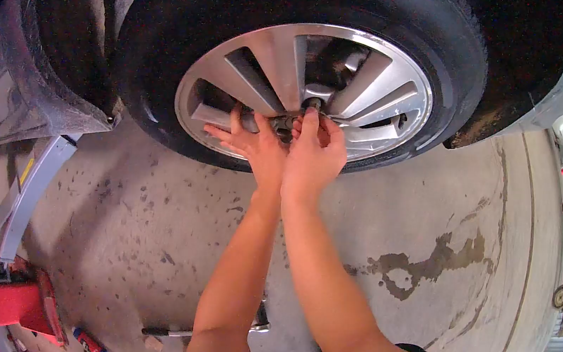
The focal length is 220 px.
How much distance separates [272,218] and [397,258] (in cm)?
63.1

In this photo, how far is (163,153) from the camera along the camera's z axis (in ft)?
2.231

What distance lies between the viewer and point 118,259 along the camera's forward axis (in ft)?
1.799

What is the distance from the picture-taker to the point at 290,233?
11.08 inches

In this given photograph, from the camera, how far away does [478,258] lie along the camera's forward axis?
76.2 cm

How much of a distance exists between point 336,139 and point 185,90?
22.4 centimetres

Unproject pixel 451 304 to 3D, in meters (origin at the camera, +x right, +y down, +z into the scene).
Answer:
(0.816, 0.611, 0.661)

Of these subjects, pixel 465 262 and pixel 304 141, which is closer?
pixel 304 141

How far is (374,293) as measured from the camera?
654mm

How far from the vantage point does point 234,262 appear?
30.8cm

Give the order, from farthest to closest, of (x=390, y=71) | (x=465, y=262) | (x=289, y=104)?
1. (x=465, y=262)
2. (x=289, y=104)
3. (x=390, y=71)

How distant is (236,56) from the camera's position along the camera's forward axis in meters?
0.210

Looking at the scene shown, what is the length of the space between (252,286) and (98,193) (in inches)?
27.72

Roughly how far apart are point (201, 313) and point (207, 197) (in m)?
0.446

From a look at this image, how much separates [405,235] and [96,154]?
1.245 metres

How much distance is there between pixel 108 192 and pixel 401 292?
3.804 ft

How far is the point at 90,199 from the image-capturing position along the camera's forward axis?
0.576 metres

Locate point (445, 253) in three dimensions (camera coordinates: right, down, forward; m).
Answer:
(0.753, 0.352, 0.746)

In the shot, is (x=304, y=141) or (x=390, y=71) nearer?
(x=390, y=71)

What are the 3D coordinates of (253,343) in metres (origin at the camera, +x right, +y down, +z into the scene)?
(-0.089, 0.530, 0.540)

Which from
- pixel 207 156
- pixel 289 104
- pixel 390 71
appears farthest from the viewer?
pixel 207 156

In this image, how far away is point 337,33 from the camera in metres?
0.176
